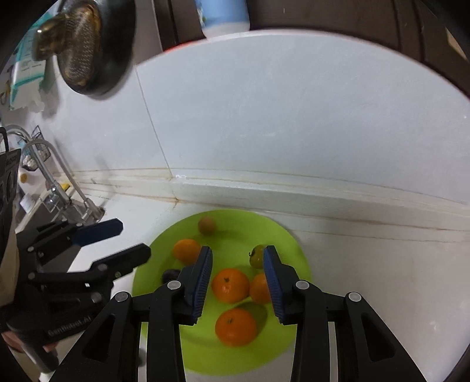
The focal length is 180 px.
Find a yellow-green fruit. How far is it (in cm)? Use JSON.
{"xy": [257, 254], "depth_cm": 19.6}
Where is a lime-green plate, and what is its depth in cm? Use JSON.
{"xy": [240, 231], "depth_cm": 24.3}
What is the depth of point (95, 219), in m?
0.324
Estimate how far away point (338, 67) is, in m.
0.122
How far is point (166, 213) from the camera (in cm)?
30.4
